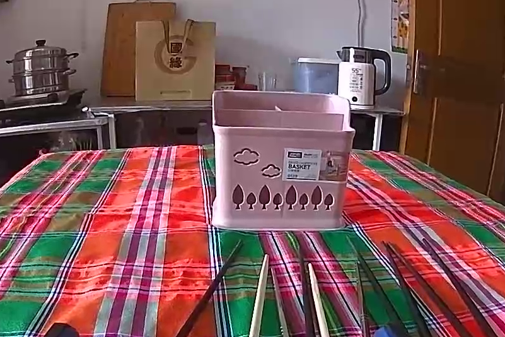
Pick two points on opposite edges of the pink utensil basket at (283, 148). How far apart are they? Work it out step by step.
Physical span ≈ 13.9 cm
Opposite edges: (215, 160), (348, 160)
Span in the image = 348 - 215 = 133 px
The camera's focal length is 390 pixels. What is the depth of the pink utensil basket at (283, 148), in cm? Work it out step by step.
Depth = focal length · physical span / span in the image = 390 · 13.9 / 133 = 40.8 cm
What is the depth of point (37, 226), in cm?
40.2
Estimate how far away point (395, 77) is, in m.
1.79
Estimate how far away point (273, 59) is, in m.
1.70
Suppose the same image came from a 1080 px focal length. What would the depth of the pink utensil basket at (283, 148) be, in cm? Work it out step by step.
Depth = focal length · physical span / span in the image = 1080 · 13.9 / 133 = 112.9 cm
